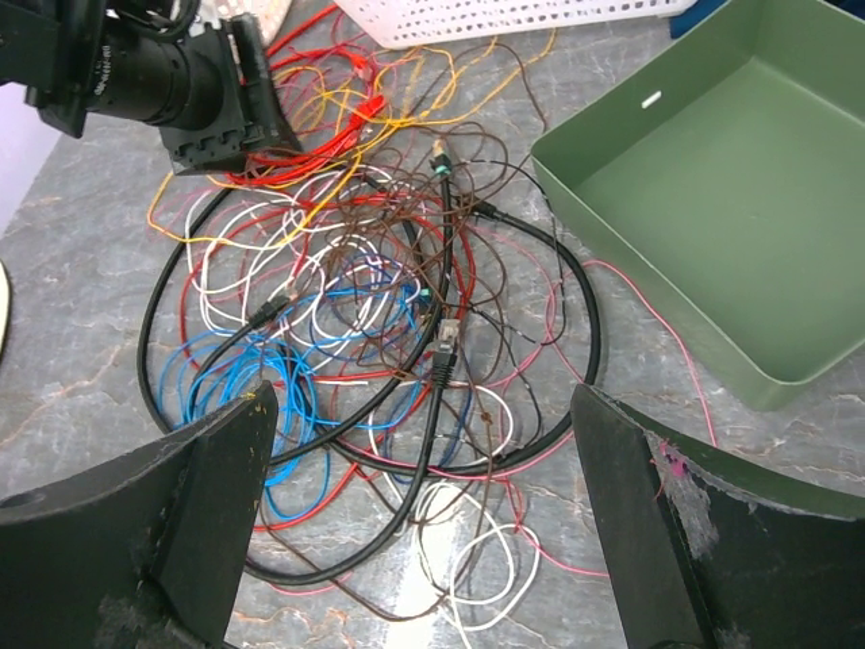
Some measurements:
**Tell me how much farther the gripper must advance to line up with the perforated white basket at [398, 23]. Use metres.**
0.421 metres

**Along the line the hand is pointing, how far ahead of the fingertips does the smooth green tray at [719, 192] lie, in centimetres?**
20.4 centimetres

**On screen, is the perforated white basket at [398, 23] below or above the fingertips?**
above

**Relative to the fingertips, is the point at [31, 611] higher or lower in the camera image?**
lower

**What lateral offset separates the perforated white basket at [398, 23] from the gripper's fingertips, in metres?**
left by 0.023 metres

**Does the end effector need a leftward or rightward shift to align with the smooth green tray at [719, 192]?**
right

